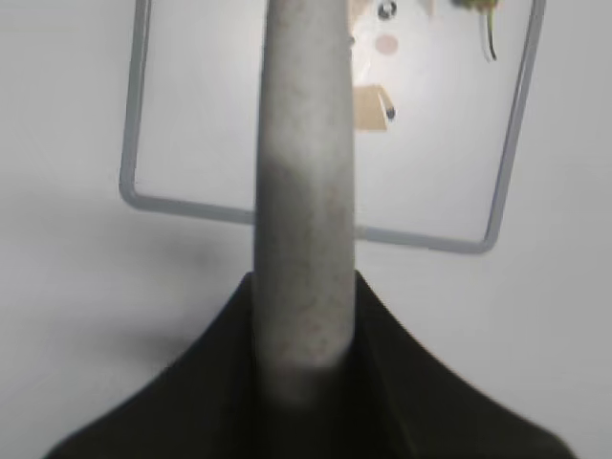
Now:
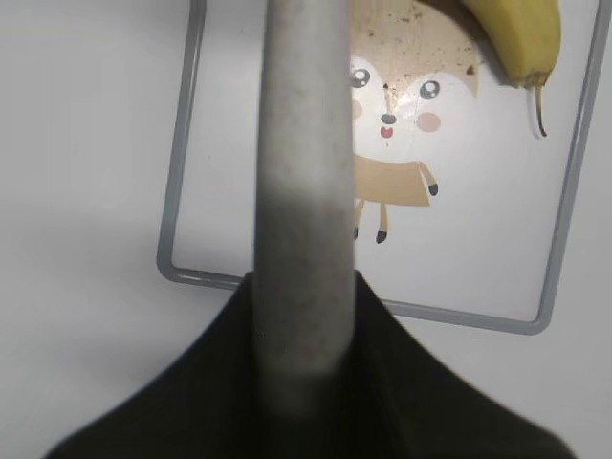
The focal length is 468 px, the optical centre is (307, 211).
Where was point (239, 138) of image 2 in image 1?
[197, 60]
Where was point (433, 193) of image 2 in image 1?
[390, 117]
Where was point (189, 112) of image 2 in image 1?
[144, 33]
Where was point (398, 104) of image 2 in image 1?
[356, 25]
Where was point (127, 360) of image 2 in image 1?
[94, 286]
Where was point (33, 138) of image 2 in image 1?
out of view
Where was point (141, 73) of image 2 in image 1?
out of view
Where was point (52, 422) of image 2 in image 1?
[21, 349]
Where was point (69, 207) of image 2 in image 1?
[24, 134]
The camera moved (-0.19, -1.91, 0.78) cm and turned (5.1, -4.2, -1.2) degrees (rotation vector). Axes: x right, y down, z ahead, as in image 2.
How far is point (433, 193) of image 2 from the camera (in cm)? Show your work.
In image 1: (390, 117)
Lens distortion: small
With the camera's turn undone = (390, 117) rotated by (-5.1, 4.2, 1.2) degrees = (426, 161)
Parallax in y = 161 - 193 = -32 px
Pixels from centre = 161 - 211 = -50 px
Depth = (focal length · move down - pixels from centre · move ahead) / parallax = (468 · (-1.91) - (-50) · 0.78) / (-32) = (-893.88 - (-39)) / (-32) = -854.88 / (-32) = 26.7 cm
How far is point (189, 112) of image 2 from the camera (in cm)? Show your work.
In image 1: (144, 33)
Lens distortion: small
With the camera's turn undone = (144, 33) rotated by (-5.1, 4.2, 1.2) degrees = (189, 80)
Parallax in y = 80 - 112 = -32 px
Pixels from centre = 80 - 211 = -131 px
Depth = (focal length · move down - pixels from centre · move ahead) / parallax = (468 · (-1.91) - (-131) · 0.78) / (-32) = (-893.88 - (-102.18)) / (-32) = -791.7 / (-32) = 24.7 cm
